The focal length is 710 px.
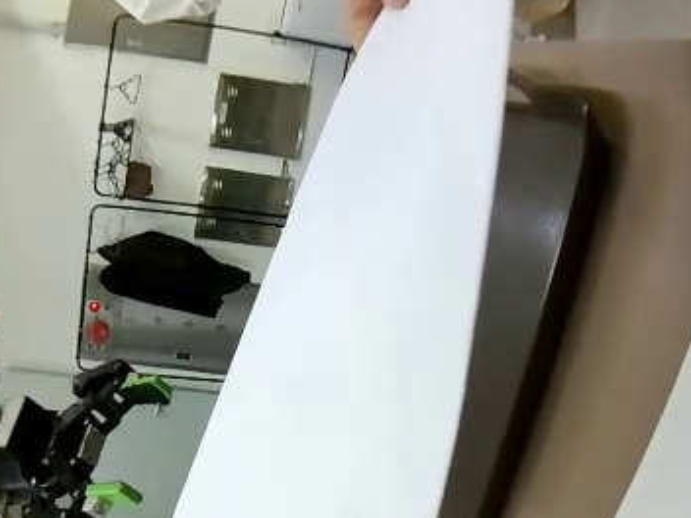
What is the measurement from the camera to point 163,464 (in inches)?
181.56

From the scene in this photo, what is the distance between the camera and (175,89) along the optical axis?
397.3 cm

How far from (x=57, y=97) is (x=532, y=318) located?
3.95 meters

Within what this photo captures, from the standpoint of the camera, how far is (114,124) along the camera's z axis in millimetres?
3943

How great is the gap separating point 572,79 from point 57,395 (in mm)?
4426

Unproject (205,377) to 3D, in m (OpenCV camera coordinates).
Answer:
(-0.922, 0.777, 4.564)

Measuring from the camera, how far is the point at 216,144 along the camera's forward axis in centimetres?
410.3

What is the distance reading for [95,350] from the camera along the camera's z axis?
4.35 meters

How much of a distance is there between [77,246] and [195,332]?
3.098 ft

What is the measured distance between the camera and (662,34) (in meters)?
1.59

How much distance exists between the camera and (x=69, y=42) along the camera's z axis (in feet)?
12.39

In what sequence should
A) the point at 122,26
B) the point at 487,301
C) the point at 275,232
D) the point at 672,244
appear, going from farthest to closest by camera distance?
the point at 275,232, the point at 122,26, the point at 487,301, the point at 672,244

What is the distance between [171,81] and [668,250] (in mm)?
3937

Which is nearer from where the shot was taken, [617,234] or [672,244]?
[672,244]

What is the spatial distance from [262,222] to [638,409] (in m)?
4.00

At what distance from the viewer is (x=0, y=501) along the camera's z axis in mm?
540

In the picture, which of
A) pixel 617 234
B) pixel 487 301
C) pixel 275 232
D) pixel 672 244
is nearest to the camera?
pixel 672 244

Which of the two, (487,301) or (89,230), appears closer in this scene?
(487,301)

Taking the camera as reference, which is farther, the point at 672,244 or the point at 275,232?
the point at 275,232

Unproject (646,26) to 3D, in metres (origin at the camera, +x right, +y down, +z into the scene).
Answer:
(0.775, -0.610, 1.650)

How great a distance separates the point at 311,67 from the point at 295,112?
0.28 m

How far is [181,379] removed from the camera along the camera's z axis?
453.8 cm

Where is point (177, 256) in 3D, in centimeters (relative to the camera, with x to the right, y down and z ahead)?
(-97.3, -2.7, 406.5)
